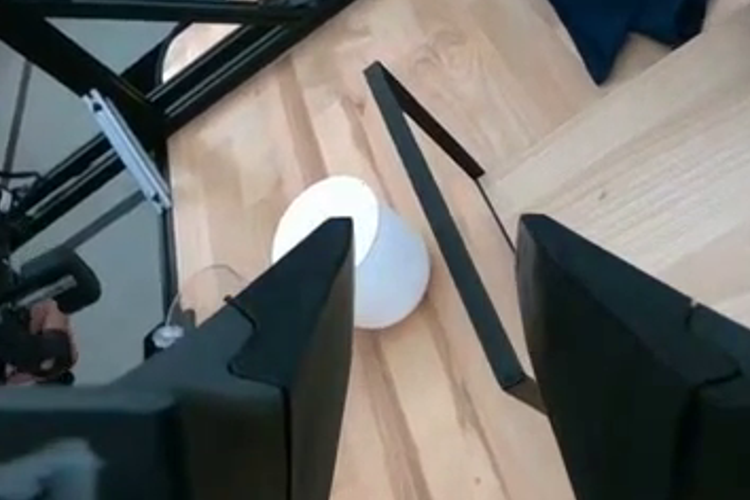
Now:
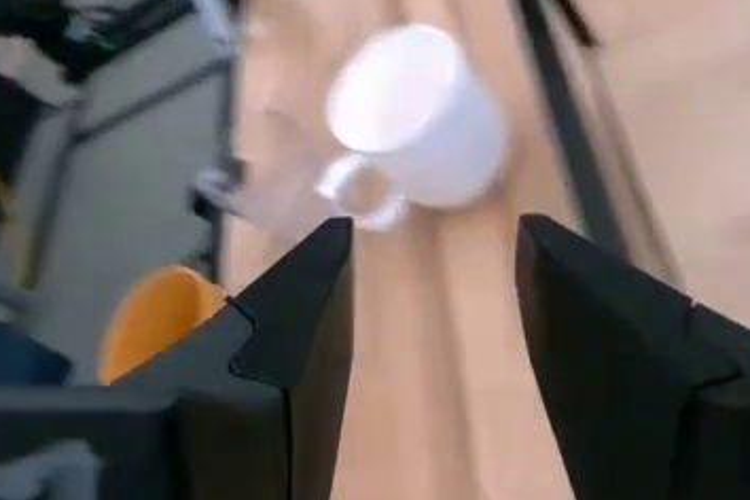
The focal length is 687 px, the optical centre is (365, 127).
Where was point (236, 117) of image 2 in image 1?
[179, 270]
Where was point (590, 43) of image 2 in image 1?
[473, 174]
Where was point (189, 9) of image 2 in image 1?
[117, 171]
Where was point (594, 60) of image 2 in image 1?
[480, 187]
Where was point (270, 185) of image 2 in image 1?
hidden
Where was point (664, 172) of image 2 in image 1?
hidden
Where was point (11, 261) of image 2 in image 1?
out of view
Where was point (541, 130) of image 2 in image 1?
hidden
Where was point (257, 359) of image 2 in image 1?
on the gripper
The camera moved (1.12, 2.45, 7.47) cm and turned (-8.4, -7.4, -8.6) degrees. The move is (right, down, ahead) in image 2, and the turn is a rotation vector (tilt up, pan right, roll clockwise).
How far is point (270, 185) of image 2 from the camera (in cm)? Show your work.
Match in image 1: hidden, so can't triangulate
Depth by eye ≈ 55.1 cm
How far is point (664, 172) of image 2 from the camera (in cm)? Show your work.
Match in image 1: hidden, so can't triangulate
Depth by eye ≈ 32.4 cm
